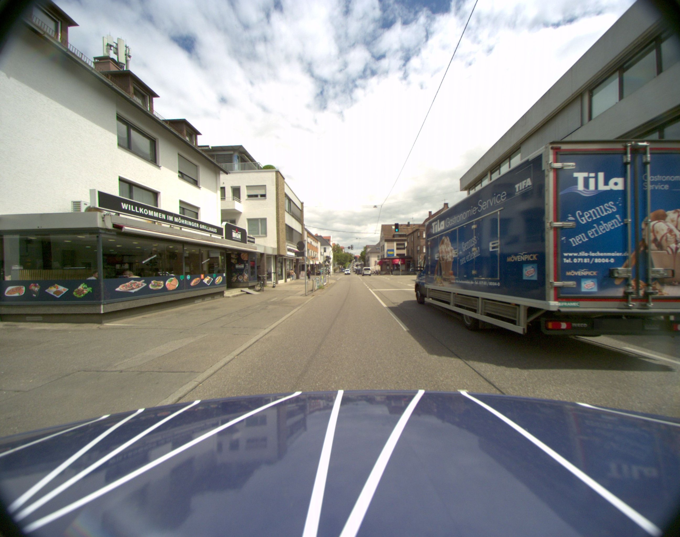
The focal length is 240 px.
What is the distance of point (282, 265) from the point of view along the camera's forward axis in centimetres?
2645

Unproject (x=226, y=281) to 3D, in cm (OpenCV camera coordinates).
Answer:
(-629, 57, 1302)

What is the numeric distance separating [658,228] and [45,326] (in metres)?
12.3

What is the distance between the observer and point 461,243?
5.86m

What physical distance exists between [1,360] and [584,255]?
9.57 m

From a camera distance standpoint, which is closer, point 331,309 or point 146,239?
point 146,239

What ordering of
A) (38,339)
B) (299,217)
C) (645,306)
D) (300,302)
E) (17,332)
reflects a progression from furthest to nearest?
(299,217), (300,302), (17,332), (38,339), (645,306)

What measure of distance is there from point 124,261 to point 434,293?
61.0 feet

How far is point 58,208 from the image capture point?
7929 millimetres

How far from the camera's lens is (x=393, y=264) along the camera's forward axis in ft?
184

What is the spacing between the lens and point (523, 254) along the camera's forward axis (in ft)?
12.4

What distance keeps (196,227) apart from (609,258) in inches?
492

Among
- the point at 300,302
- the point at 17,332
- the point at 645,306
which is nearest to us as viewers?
the point at 645,306

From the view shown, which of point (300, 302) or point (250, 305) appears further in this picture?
point (300, 302)

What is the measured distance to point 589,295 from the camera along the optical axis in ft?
9.02

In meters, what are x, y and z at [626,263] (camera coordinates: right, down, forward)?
(2.80, -0.08, 2.34)

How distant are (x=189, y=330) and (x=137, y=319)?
2643 mm

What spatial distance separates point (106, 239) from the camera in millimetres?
6742

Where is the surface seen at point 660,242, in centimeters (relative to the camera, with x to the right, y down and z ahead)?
(326, -30, 244)

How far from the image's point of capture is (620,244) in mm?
2462

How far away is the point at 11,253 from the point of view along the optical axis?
6.90 metres

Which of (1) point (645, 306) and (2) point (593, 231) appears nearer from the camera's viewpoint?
(1) point (645, 306)

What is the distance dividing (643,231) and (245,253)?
52.1 ft
